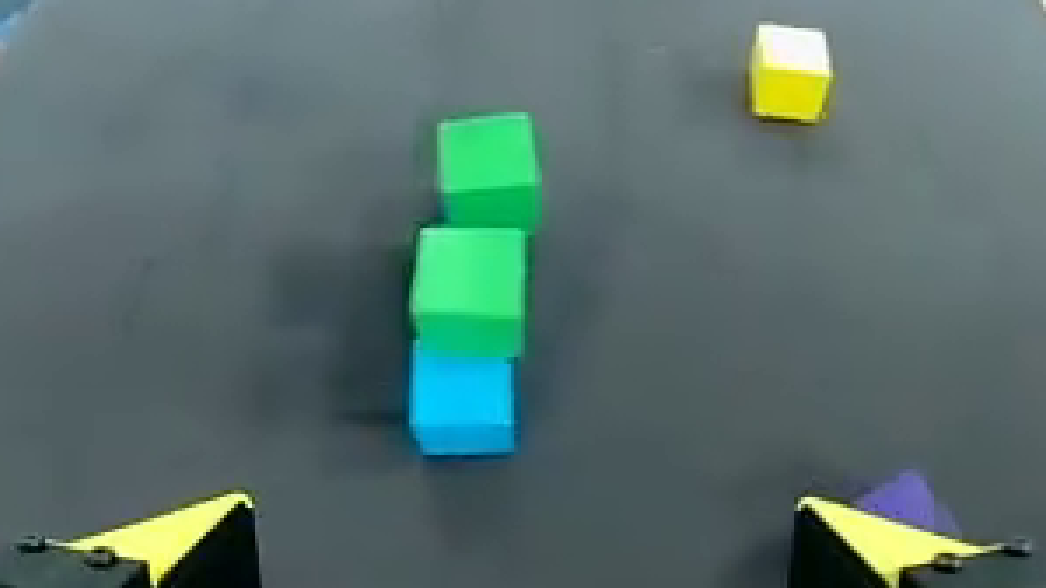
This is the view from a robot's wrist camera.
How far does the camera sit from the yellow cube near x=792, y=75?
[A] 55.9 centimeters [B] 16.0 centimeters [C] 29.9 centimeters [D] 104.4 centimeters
C
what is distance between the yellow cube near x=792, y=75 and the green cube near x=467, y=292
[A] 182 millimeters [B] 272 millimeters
A
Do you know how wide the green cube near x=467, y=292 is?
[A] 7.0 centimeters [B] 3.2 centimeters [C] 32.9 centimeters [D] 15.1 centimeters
B
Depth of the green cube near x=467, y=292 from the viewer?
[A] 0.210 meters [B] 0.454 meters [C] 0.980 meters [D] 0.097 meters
A
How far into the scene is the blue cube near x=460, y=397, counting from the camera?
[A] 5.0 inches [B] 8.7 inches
B
